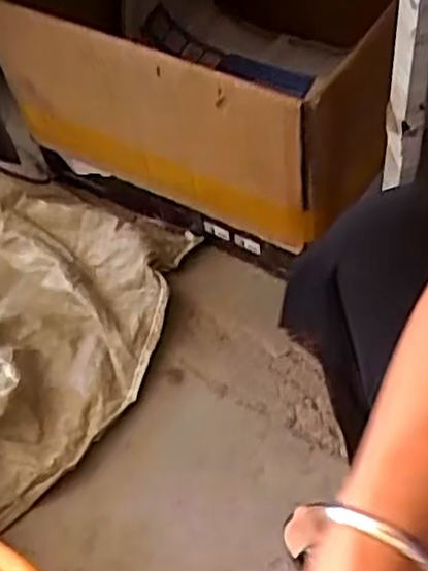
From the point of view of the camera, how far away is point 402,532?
289mm

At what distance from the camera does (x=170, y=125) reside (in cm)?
83.3

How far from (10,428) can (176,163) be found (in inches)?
14.08

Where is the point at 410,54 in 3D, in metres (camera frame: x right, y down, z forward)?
(0.160, -0.187, 0.616)

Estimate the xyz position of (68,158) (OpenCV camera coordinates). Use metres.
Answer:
(-0.193, -0.168, 1.022)

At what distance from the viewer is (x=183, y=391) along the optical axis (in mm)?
873

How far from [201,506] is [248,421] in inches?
4.35

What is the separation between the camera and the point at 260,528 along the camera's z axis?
0.767m

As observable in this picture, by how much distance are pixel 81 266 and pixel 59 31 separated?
0.295 metres

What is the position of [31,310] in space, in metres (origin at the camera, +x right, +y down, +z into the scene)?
(-0.221, 0.032, 0.920)

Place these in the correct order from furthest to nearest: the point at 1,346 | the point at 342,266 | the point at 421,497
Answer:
1. the point at 1,346
2. the point at 342,266
3. the point at 421,497

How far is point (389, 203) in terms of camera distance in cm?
44.6

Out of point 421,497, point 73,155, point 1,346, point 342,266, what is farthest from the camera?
point 73,155

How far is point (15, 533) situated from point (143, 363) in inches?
9.26

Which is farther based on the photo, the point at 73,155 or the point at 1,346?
the point at 73,155

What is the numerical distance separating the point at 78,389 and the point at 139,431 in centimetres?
8.7

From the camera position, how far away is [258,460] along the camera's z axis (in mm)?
809

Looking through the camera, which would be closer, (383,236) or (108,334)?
(383,236)

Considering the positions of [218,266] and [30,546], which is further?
[218,266]

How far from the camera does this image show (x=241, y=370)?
2.923ft

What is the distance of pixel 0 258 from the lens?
1008 millimetres

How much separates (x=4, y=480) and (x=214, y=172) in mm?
417

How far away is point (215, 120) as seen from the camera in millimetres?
792
